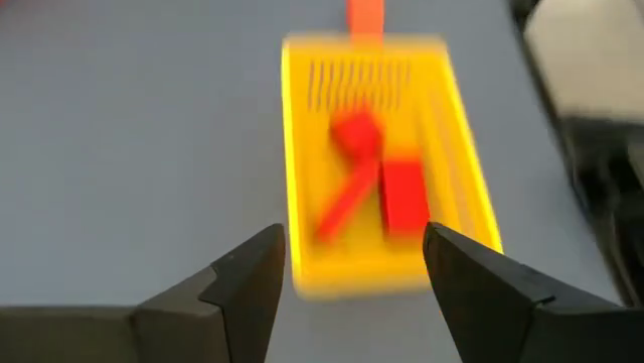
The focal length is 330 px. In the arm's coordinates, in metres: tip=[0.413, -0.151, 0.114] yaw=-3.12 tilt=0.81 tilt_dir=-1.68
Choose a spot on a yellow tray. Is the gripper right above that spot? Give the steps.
Yellow tray: at (392, 74)
Spot straight below the gripper: (326, 279)
Offset right in the picture ≈ 0.047 m
Offset up in the picture ≈ 0.142 m
Picture right, in the arm's axes = (cos(yaw), sin(yaw)) = (cos(-3.12), sin(-3.12)) = (-1.000, -0.022)
Picture up, in the arm's axes = (-sin(yaw), cos(yaw)) = (0.022, -1.000)
Move = offset right × picture right + offset up × picture up = 0.047 × (-1.000, -0.022) + 0.142 × (0.022, -1.000) = (-0.044, -0.143) m
Goal = tip + move = (0.413, -0.151) + (-0.044, -0.143) = (0.369, -0.294) m
Distance to move = √((-0.044)² + (-0.143)²) = 0.150 m
Lined up (within 0.02 m)? 0.150 ≥ 0.02, so no
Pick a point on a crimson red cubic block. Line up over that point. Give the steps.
Crimson red cubic block: at (404, 193)
Spot straight below the gripper: (326, 279)
Offset right in the picture ≈ 0.057 m
Offset up in the picture ≈ 0.064 m
Picture right, in the arm's axes = (cos(yaw), sin(yaw)) = (cos(-3.12), sin(-3.12)) = (-1.000, -0.022)
Picture up, in the arm's axes = (-sin(yaw), cos(yaw)) = (0.022, -1.000)
Move = offset right × picture right + offset up × picture up = 0.057 × (-1.000, -0.022) + 0.064 × (0.022, -1.000) = (-0.056, -0.065) m
Goal = tip + move = (0.413, -0.151) + (-0.056, -0.065) = (0.357, -0.216) m
Distance to move = √((-0.056)² + (-0.065)²) = 0.086 m
Lined up before moving (within 0.02 m)? 0.086 ≥ 0.02, so no
